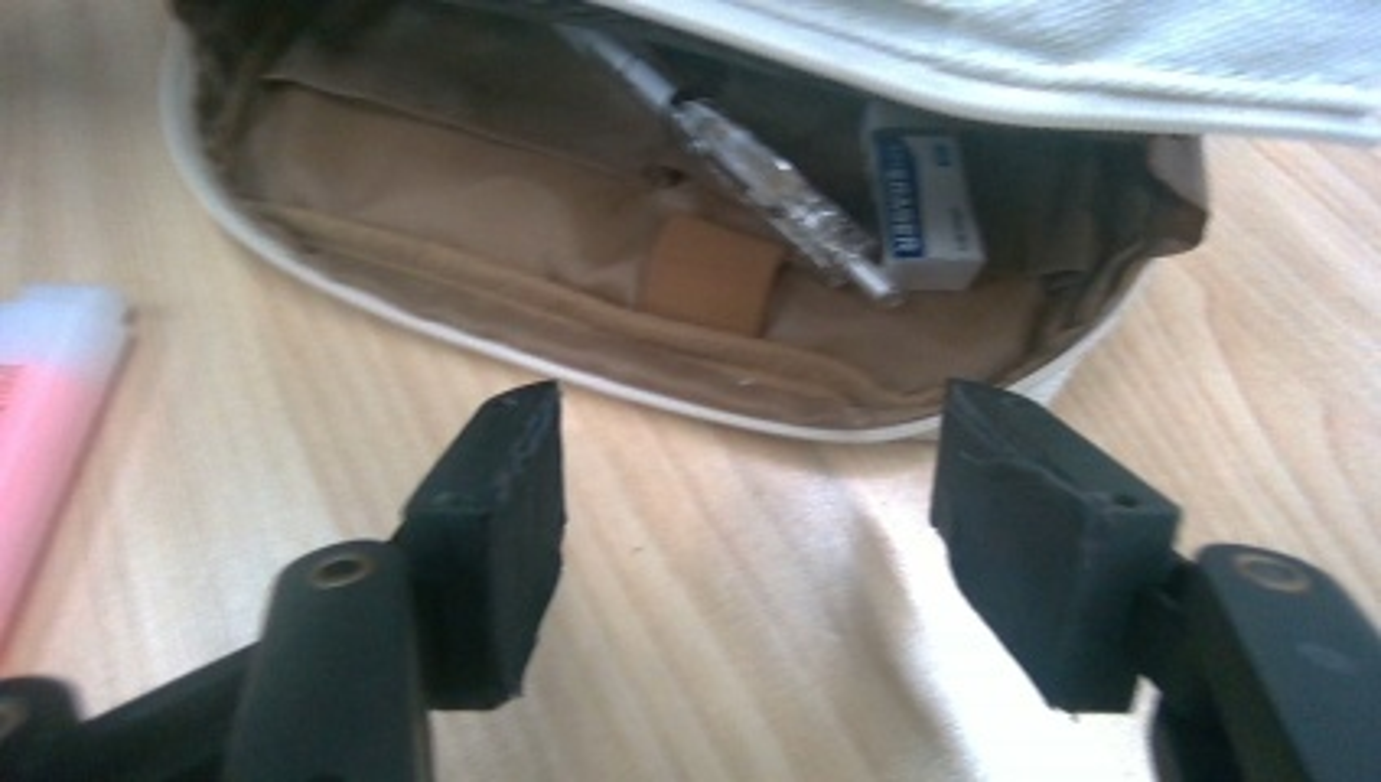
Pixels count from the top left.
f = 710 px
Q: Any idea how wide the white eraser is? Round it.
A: roughly 2 cm
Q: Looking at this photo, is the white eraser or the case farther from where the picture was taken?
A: the case
